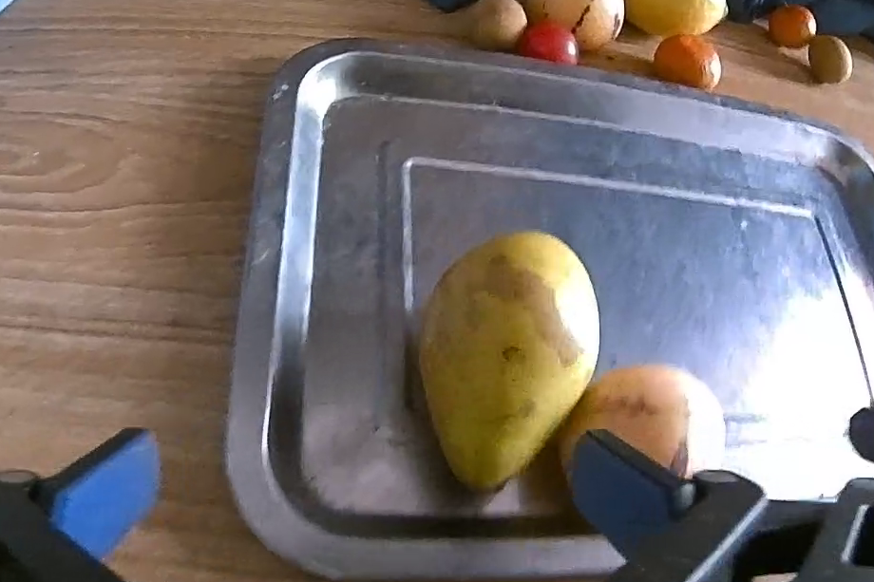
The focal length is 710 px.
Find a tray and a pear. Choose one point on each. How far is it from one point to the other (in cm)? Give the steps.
Tray: pixel (735, 236), depth ≈ 26.9 cm
Pear: pixel (508, 347), depth ≈ 18.0 cm
Offset across the image ≈ 12.4 cm
Depth offset = 26.9 - 18.0 = 8.9 cm
Total distance = √(offset across the image² + depth offset²) = √(12.4² + 8.9²) = 15.3 cm
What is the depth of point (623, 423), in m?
0.177
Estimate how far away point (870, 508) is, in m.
0.073
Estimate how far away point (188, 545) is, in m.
0.183
